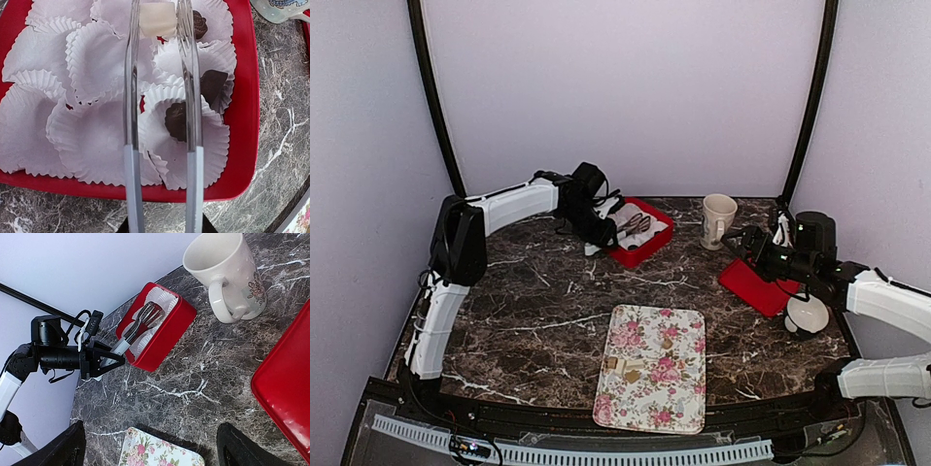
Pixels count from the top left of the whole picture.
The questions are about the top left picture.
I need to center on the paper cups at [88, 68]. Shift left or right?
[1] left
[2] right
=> 1
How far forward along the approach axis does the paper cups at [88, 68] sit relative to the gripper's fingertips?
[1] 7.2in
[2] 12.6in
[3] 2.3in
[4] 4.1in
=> 3
